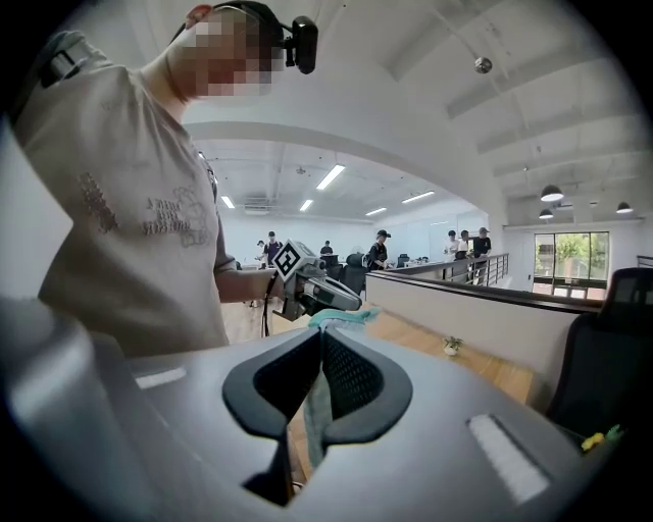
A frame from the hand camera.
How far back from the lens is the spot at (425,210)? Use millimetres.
5098 millimetres.

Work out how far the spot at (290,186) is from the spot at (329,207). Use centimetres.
201.7 centimetres.

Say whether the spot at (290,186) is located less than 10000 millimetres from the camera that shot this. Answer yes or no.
Yes.

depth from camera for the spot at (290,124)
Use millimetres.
965 millimetres.

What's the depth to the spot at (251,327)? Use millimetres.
2429 millimetres.

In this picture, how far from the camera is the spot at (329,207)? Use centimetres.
664.1 centimetres.

